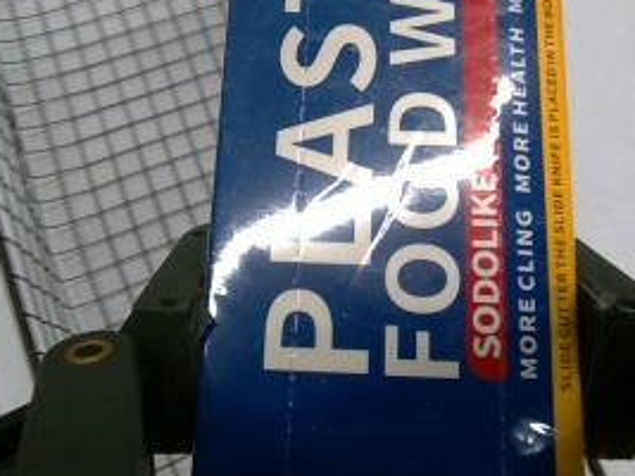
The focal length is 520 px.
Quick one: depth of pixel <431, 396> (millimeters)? 74mm
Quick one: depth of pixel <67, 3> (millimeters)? 280mm
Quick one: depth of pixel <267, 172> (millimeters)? 83mm
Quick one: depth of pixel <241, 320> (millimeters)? 78mm
